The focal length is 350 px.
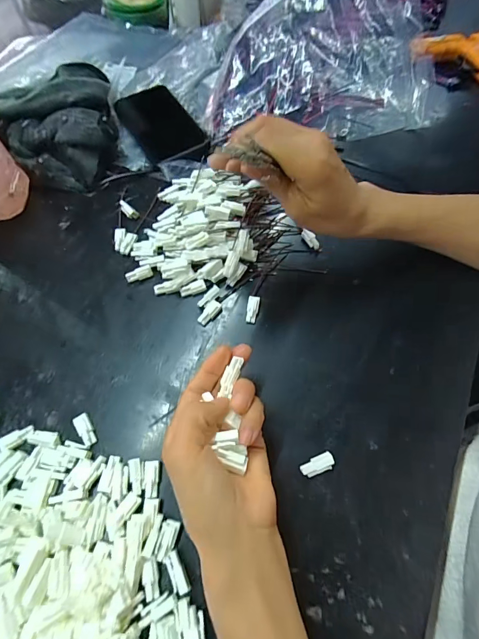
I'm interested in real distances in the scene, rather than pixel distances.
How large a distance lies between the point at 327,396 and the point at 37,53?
25.73 inches

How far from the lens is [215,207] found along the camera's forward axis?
36.1cm

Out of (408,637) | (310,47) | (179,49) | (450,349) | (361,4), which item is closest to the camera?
(408,637)

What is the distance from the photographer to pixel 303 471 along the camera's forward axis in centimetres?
26.7

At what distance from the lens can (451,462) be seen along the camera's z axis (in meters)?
0.265

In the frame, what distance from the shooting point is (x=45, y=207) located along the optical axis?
41.3 centimetres

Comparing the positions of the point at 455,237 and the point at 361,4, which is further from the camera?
the point at 361,4

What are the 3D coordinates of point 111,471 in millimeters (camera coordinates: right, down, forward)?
(-96, 114, 276)

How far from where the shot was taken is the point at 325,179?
10.11 inches

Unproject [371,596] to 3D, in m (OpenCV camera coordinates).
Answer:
(0.088, 0.184, 0.238)

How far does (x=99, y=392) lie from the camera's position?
12.21 inches

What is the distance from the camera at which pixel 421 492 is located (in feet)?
0.853

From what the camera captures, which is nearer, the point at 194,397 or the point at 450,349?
the point at 194,397

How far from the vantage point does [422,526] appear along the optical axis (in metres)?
0.251

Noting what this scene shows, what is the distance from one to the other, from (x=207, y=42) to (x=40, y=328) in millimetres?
463

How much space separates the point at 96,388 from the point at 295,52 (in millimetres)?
426

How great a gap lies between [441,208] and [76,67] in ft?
1.668

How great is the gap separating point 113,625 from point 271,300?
261 millimetres

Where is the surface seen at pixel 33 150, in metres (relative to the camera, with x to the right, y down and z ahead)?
(-0.237, -0.195, 0.413)

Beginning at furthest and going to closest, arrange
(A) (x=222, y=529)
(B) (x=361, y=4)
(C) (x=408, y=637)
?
1. (B) (x=361, y=4)
2. (C) (x=408, y=637)
3. (A) (x=222, y=529)

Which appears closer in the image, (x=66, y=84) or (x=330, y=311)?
(x=330, y=311)

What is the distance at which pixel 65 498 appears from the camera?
0.266 meters

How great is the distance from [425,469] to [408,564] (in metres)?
0.064
